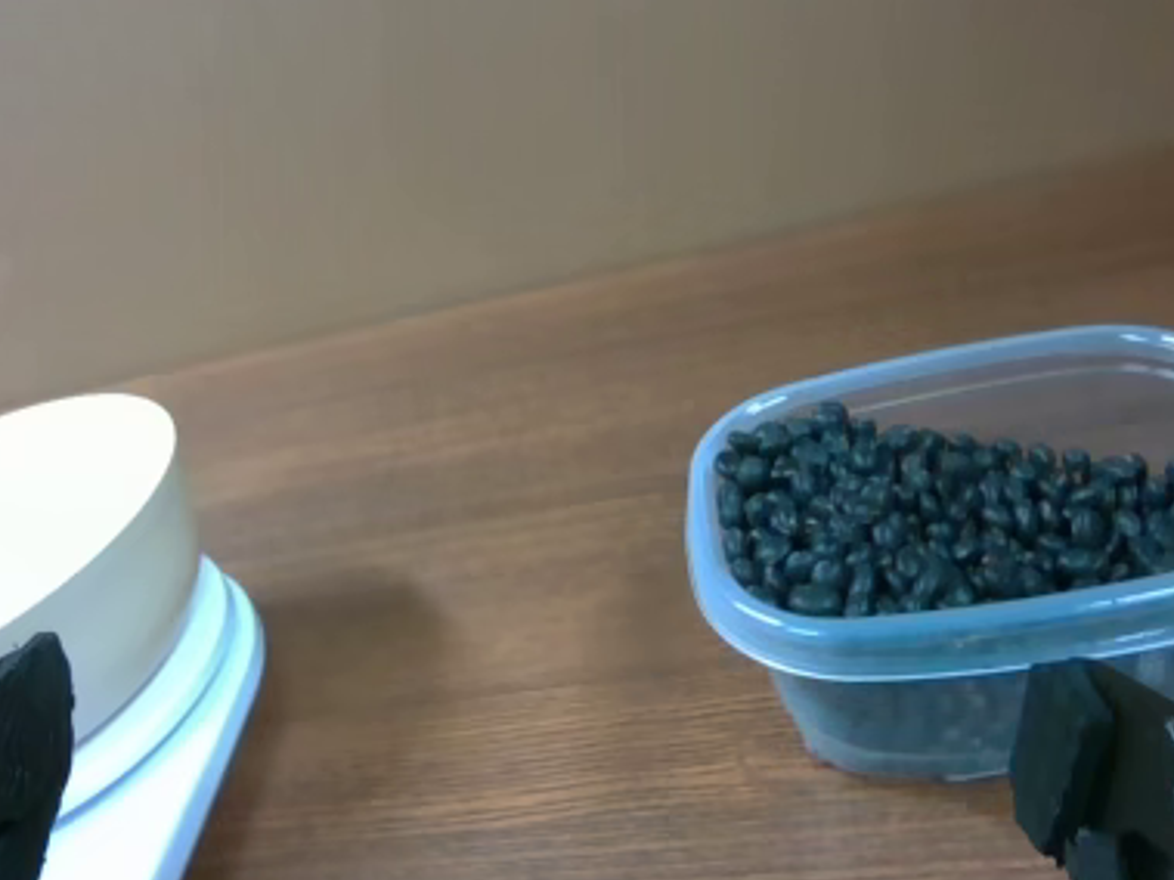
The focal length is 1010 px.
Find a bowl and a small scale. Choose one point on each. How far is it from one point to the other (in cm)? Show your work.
Bowl: at (896, 683), depth ~ 23.8 cm
Small scale: at (147, 773), depth ~ 32.2 cm
Offset in the image plane ~ 22.1 cm
Depth offset = 32.2 - 23.8 = 8.4 cm
Total distance = sqrt(offset in the image plane**2 + depth offset**2) = sqrt(22.1**2 + 8.4**2) = 23.6 cm
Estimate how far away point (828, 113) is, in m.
0.583
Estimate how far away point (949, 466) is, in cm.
30.2
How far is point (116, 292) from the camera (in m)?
0.670
